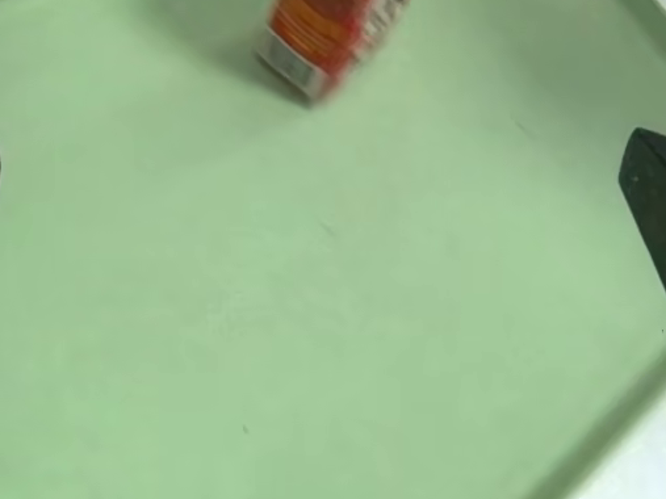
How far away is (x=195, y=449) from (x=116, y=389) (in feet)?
0.10

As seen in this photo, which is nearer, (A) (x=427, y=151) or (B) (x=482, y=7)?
(A) (x=427, y=151)

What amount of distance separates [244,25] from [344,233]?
3.73 inches

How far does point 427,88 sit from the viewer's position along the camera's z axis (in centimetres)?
36.4

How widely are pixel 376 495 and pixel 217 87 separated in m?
0.16

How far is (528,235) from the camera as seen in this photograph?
1.170 ft

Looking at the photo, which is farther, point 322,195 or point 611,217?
point 611,217

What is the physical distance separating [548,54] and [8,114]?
0.25 m

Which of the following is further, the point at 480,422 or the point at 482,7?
the point at 482,7

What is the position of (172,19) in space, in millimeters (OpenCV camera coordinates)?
(-64, -91, 325)

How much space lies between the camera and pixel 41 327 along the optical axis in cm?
26.6

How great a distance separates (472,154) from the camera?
36.0cm

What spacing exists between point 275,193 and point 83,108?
0.253 feet

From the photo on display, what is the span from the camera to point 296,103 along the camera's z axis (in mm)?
334

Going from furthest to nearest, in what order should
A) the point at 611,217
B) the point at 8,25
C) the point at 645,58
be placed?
the point at 645,58 → the point at 611,217 → the point at 8,25

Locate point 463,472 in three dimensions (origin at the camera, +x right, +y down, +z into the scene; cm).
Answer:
(4.4, 7.7, 30.9)

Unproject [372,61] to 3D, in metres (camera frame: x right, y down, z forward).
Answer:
(0.016, -0.080, 0.356)

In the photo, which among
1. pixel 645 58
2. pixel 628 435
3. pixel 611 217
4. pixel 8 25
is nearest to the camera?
pixel 8 25

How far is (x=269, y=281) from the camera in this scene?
30.4 cm

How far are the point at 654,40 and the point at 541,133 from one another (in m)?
0.10

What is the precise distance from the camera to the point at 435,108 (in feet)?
1.18

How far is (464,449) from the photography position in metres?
0.31

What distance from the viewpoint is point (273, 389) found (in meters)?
0.29
